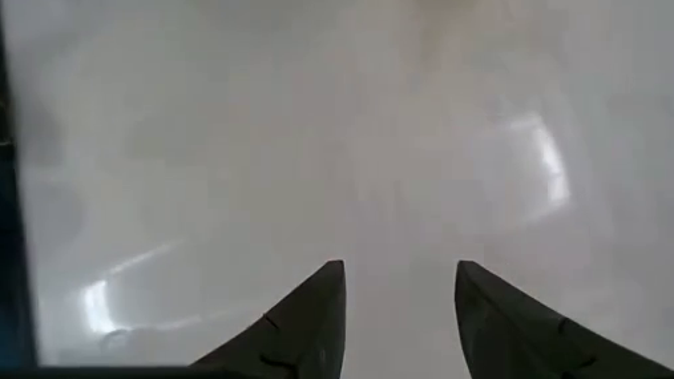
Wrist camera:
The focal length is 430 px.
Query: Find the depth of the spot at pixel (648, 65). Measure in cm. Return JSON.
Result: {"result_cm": 26.4}
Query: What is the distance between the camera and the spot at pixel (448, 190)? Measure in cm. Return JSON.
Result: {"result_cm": 28.8}
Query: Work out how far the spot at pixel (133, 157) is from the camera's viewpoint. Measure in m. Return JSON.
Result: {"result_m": 0.378}
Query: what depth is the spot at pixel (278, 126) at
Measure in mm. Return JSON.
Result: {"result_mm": 341}
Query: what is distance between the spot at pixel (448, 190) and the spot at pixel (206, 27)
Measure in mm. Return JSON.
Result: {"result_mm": 252}
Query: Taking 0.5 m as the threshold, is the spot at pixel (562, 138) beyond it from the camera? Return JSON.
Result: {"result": false}
